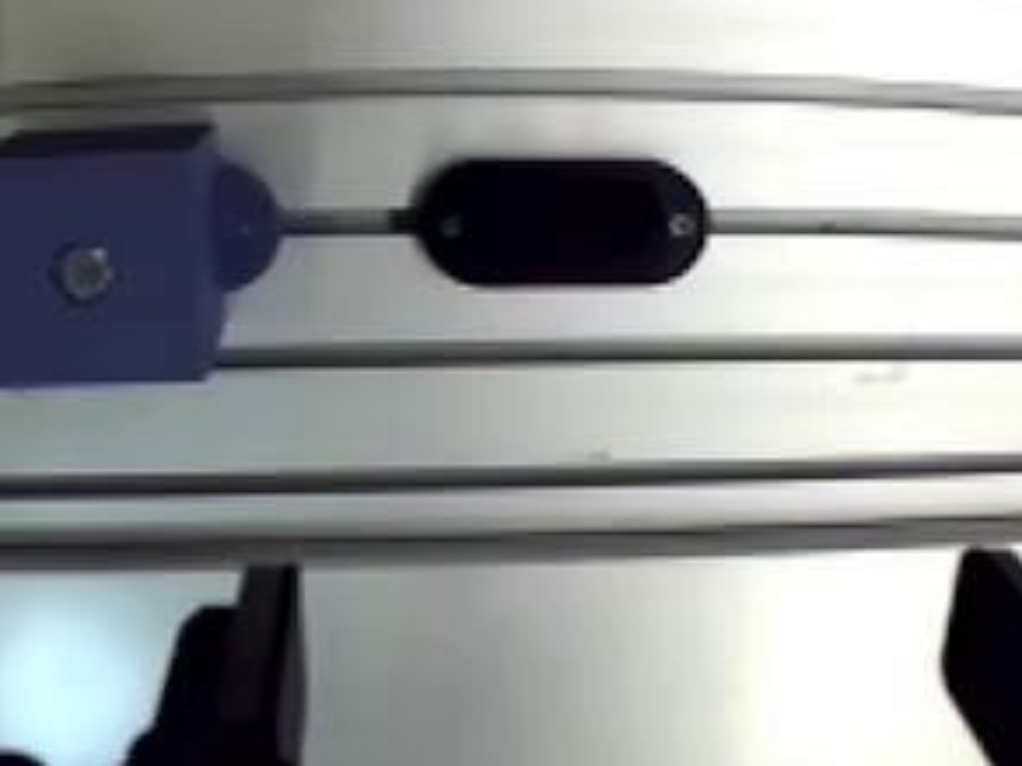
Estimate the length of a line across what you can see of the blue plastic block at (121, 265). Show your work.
True size ≈ 7.9 cm
Edges: (115, 132), (127, 380)
Size in pixels = √((127 - 115)² + (380 - 132)²) = 248 px
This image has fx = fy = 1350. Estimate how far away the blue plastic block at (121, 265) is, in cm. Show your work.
Depth = focal length · true size / size in pixels = 1350 · 7.9 / 248 = 43.0 cm
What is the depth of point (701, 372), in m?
0.504
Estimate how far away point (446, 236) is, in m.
0.472
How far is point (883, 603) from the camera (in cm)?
53.0
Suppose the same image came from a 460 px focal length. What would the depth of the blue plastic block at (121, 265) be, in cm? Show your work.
Depth = focal length · true size / size in pixels = 460 · 7.9 / 248 = 14.7 cm
